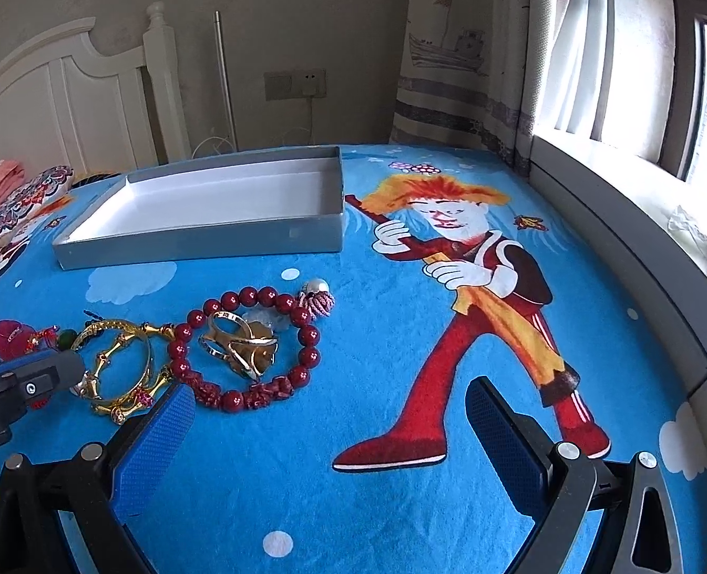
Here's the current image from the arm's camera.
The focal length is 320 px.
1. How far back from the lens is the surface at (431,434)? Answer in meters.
Maybe 0.14 m.
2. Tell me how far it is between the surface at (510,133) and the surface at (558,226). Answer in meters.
They're about 0.18 m apart.
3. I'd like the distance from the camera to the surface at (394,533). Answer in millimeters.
Close to 103 mm.
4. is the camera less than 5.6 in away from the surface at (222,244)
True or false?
false
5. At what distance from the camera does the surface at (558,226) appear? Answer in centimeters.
That's 29 cm.
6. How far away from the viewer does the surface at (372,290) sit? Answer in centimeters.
Roughly 21 cm.
